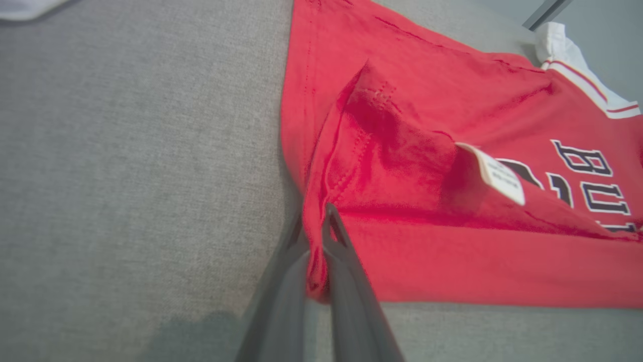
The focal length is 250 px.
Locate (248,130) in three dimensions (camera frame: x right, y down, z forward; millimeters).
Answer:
(-37, -33, 128)

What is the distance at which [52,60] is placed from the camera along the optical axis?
113mm

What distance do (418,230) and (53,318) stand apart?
15.9 centimetres

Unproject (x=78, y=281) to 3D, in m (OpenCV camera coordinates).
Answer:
(-0.095, 0.034, 0.092)

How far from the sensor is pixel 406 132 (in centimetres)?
12.6

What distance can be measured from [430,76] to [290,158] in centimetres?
13.5

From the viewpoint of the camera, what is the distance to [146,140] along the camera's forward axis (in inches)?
4.44

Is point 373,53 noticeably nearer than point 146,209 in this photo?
No

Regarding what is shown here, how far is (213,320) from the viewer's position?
102 mm

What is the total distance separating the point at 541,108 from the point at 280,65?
0.223 metres

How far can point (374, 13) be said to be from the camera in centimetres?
19.1

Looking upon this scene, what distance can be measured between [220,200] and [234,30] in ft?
0.361

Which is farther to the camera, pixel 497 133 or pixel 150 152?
pixel 497 133

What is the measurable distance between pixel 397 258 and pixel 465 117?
123 millimetres

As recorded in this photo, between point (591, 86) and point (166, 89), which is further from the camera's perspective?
point (591, 86)

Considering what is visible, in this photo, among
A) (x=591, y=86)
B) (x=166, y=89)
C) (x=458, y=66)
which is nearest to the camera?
(x=166, y=89)

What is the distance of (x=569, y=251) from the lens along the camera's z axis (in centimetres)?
14.1

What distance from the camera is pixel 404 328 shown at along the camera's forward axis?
0.124 m

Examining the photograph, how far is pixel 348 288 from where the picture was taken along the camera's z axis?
68 millimetres

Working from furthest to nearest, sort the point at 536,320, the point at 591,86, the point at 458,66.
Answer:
the point at 591,86 → the point at 458,66 → the point at 536,320

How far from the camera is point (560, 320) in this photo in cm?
15.4

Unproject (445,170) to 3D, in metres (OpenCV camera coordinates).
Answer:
(0.066, -0.013, 0.131)

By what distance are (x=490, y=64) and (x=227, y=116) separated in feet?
0.727
